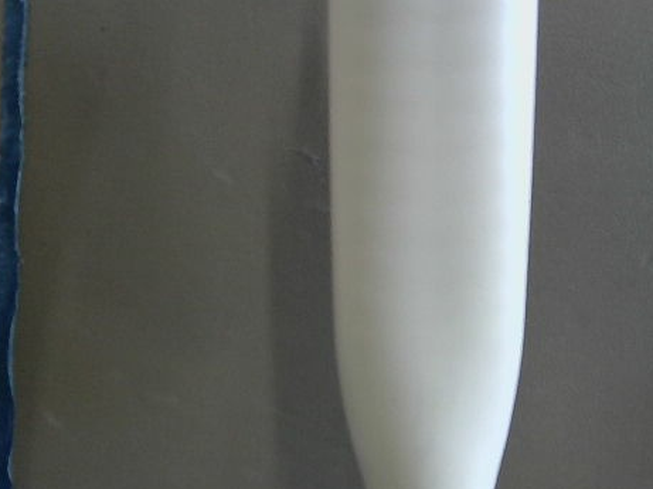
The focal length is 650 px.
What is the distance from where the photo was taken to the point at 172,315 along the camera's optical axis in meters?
0.239

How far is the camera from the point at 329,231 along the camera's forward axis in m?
0.228

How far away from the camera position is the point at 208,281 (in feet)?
0.774

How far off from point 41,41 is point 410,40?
179mm

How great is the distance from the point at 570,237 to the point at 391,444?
0.132 m

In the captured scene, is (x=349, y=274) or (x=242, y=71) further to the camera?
(x=242, y=71)

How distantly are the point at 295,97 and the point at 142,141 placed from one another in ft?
0.186

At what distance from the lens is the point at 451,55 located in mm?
105

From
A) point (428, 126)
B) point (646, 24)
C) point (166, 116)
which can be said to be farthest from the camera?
point (166, 116)

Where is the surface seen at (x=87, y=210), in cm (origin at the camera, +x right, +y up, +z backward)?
(-8.6, 1.2, -24.0)

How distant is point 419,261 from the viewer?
10.7 cm

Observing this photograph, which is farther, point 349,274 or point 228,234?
point 228,234

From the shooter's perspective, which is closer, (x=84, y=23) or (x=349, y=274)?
(x=349, y=274)

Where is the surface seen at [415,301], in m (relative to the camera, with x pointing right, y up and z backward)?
(0.015, -0.009, -0.108)

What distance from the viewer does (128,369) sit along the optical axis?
243mm

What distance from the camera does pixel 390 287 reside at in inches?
4.30

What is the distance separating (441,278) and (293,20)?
14.6cm

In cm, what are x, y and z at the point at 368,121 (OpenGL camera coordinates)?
(0.7, 2.1, -10.9)

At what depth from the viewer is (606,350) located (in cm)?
21.9

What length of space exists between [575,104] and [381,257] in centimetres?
13.6

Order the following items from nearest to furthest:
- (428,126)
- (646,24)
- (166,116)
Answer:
1. (428,126)
2. (646,24)
3. (166,116)

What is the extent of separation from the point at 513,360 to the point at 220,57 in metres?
0.158

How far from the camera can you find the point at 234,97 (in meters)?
0.229
